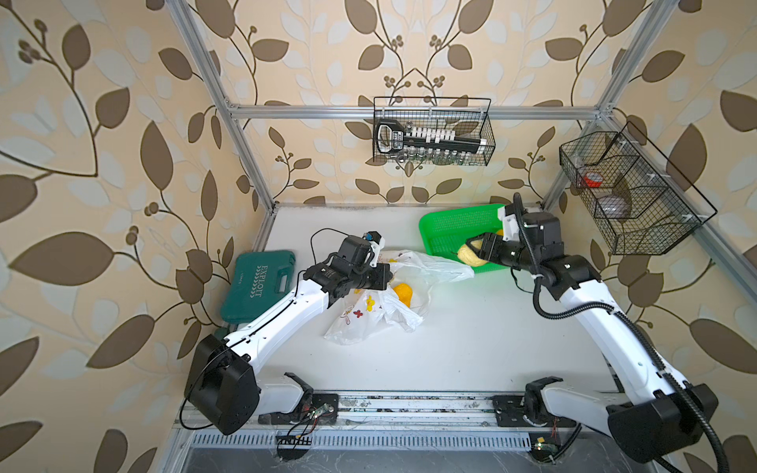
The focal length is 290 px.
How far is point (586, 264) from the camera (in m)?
0.526
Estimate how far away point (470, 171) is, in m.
1.148
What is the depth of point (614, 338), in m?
0.439
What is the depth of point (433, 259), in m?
0.897
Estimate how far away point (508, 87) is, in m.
0.895
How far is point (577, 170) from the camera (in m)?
0.799
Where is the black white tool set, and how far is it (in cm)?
(393, 136), 85.5 cm
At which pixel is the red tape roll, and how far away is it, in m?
(593, 179), 0.828 m
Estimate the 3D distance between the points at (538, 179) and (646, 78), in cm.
44.2
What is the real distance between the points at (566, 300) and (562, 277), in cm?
4.1
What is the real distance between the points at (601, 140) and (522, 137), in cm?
23.7
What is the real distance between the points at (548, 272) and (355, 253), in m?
0.377
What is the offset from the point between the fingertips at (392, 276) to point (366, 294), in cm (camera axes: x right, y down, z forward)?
-7.0, 4.6, -1.4
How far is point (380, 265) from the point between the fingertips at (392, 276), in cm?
10.8
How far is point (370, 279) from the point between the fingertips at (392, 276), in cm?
12.9
